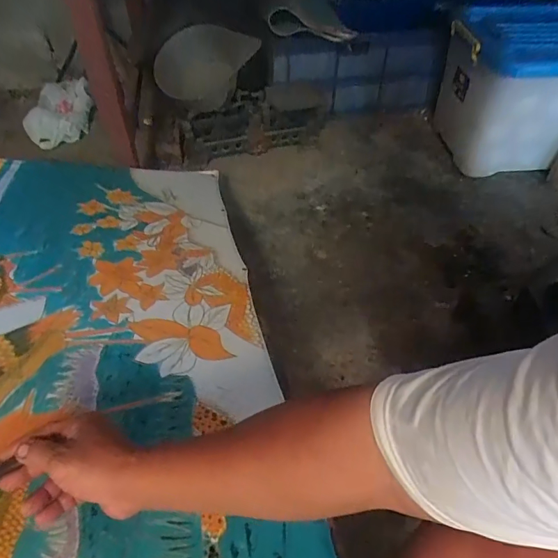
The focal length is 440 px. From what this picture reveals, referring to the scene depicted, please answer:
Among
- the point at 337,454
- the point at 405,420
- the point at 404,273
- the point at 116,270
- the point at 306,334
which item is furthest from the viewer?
the point at 404,273

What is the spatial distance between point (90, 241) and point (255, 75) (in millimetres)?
743

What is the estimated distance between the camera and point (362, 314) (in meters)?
1.016

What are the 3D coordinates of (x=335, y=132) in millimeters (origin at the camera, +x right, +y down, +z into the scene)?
(180, -465, 1397)

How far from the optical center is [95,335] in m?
0.659

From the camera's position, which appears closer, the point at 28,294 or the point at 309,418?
the point at 309,418

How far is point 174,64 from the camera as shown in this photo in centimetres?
119.3

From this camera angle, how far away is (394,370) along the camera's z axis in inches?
36.88

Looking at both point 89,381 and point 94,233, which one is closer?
point 89,381

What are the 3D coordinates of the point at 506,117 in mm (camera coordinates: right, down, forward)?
(598, -426, 1159)

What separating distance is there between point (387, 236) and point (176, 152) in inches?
26.32

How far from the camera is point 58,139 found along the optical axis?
142.3cm

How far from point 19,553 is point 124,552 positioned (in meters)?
0.100

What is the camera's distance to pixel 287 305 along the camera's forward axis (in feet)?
3.313

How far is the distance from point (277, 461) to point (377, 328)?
0.675 metres

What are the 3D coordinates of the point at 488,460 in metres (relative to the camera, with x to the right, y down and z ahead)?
(0.115, 0.100, 0.242)

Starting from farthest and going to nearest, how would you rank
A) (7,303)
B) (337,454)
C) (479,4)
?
(479,4)
(7,303)
(337,454)

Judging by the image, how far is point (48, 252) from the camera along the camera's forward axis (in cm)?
78.5

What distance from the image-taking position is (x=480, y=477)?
0.247m

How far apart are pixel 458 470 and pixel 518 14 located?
1.360 meters

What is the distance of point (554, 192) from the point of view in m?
1.244

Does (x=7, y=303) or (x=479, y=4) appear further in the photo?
(x=479, y=4)

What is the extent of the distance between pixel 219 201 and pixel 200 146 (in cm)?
45.5
